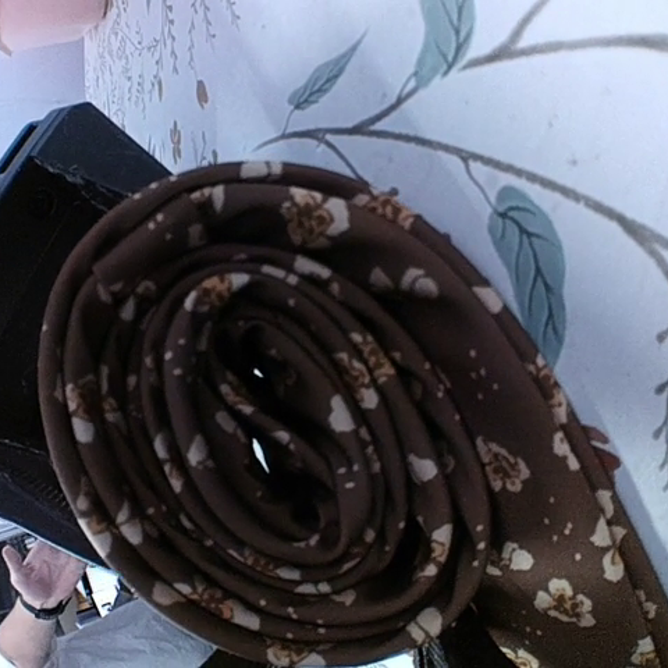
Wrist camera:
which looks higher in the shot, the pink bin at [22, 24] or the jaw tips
In the shot, the pink bin at [22, 24] appears higher than the jaw tips.

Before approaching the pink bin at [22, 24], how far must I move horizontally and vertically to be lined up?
Shift 219 millimetres left and 179 millimetres up.

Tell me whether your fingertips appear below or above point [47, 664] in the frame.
In the frame, the fingertips are above point [47, 664].

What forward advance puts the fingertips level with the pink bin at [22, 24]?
225 millimetres in the pointing direction.

